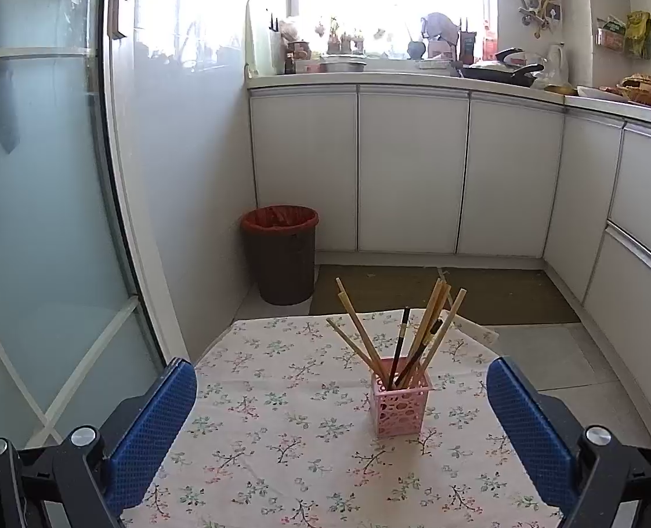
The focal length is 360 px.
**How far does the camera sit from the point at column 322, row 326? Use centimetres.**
approx. 72.0 cm

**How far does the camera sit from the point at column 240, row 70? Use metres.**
approx. 1.100 m

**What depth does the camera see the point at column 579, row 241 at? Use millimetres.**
approx. 1039 mm

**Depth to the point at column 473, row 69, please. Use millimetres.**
approx. 1231 mm

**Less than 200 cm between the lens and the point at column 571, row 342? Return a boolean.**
true

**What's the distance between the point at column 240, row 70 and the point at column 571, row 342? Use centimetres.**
approx. 147.3 cm

